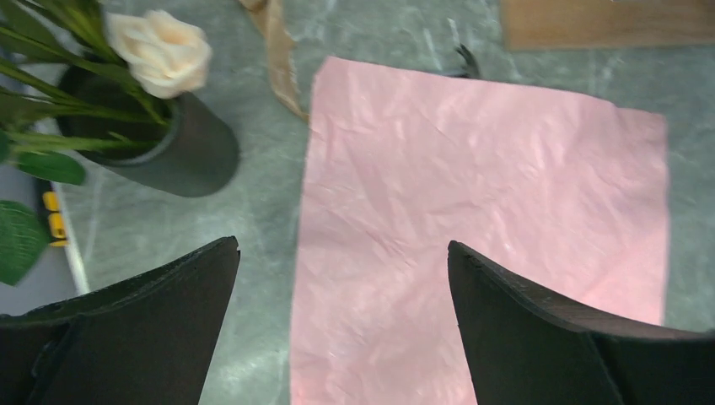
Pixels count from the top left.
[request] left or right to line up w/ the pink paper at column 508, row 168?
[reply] right
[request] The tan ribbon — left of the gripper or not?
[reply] yes
